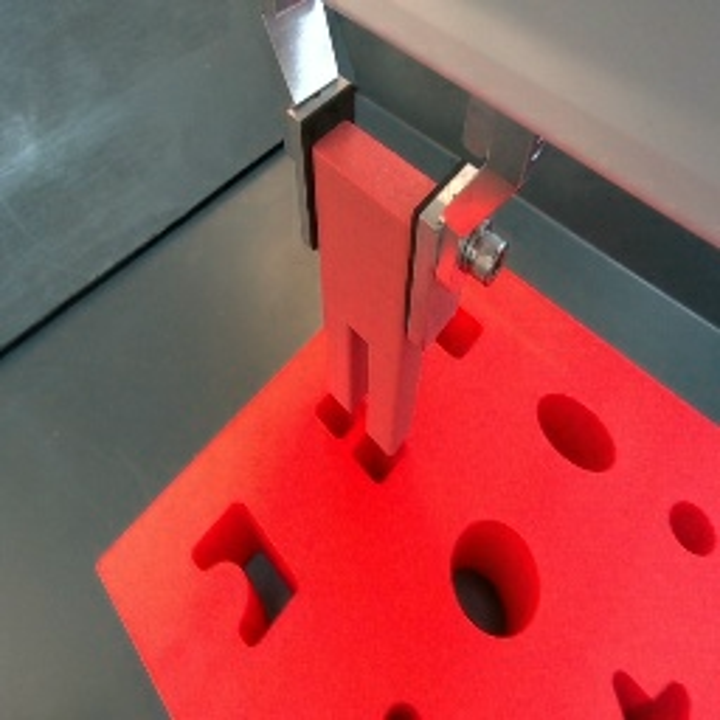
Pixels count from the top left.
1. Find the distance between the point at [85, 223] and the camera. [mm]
The point at [85, 223] sits 314 mm from the camera.
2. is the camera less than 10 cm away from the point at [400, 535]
no
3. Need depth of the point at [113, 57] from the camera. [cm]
In this image, the depth of the point at [113, 57] is roughly 32.6 cm.
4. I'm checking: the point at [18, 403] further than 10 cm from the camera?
yes
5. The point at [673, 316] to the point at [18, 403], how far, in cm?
Between the point at [673, 316] and the point at [18, 403], the distance is 43.4 cm.
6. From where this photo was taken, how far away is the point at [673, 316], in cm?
In camera coordinates, the point at [673, 316] has a depth of 29.8 cm.
